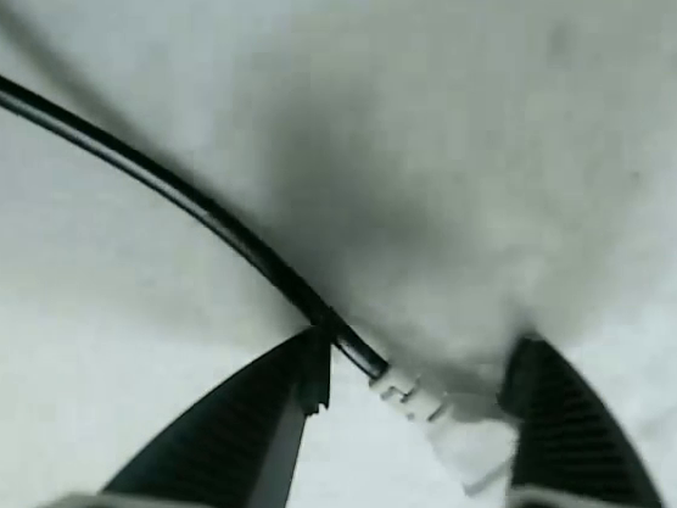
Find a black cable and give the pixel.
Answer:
(168, 188)

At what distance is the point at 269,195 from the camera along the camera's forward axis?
0.349ft

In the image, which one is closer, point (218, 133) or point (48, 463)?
point (218, 133)

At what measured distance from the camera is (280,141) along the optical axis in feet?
0.334

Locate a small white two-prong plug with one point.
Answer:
(447, 419)

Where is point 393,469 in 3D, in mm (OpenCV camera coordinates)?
(14, 53, 134)

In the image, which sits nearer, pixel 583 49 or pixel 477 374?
pixel 583 49

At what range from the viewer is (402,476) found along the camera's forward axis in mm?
135

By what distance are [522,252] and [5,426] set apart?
0.128m

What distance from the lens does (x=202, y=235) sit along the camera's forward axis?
113 millimetres

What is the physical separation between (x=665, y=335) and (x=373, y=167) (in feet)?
0.241

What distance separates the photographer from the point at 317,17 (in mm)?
93

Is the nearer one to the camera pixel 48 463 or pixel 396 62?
pixel 396 62

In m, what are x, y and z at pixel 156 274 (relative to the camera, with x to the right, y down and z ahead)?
(-0.038, 0.004, 0.117)

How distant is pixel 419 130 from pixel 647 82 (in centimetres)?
4.0

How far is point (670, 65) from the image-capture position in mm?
93

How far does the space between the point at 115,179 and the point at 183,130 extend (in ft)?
0.060

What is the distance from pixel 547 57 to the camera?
94 millimetres

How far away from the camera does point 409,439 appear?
5.17 inches
